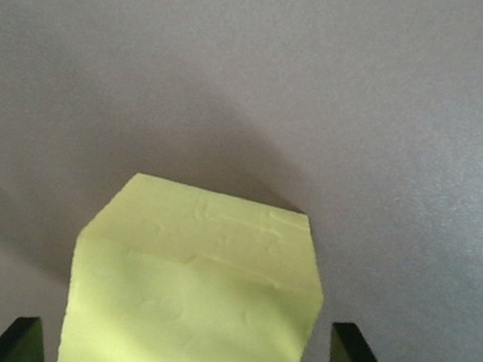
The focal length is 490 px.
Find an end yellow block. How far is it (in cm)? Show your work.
Pixel: (196, 298)
Endpoints: (69, 292), (302, 351)
Size in pixels = sqrt((302 - 69)^2 + (351 - 292)^2) = 240 px
True size ≈ 6.1 cm
Depth = focal length * true size / size in pixels = 490 * 6.1 / 240 = 12.5 cm
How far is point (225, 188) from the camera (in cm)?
17.9
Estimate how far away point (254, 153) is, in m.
0.174
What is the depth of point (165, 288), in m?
0.122
